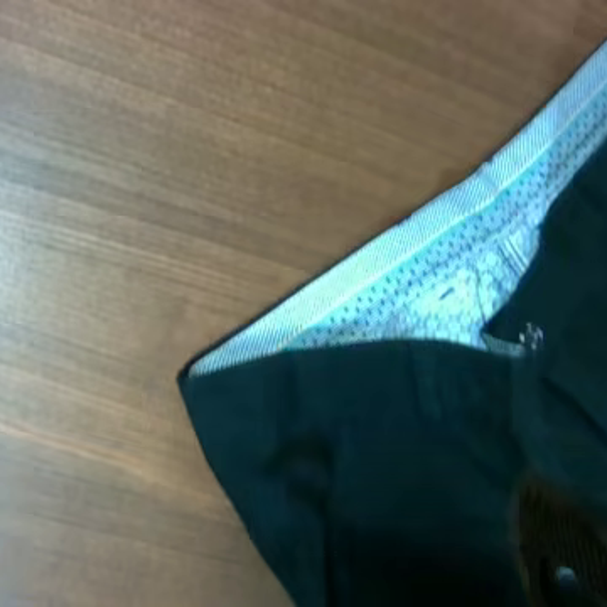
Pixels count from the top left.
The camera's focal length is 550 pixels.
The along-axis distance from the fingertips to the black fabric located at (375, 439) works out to 6.7 inches.
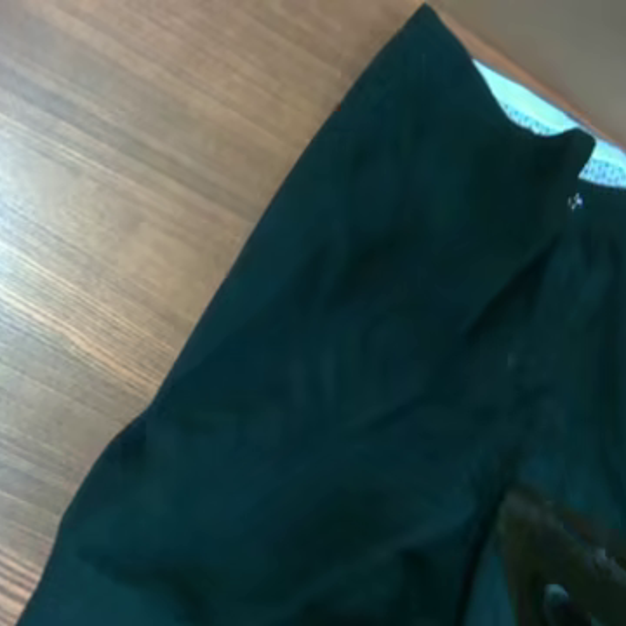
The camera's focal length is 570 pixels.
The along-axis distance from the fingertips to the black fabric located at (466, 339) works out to 11.5 inches.
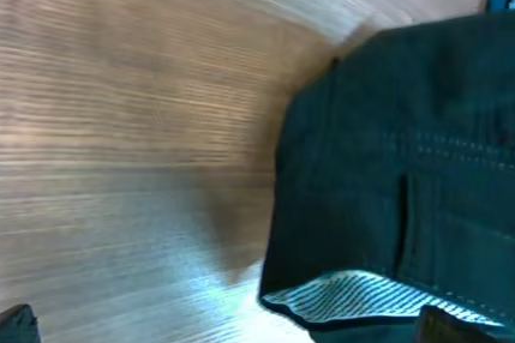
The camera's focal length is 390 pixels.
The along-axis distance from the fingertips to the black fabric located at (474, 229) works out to 2.9 inches.
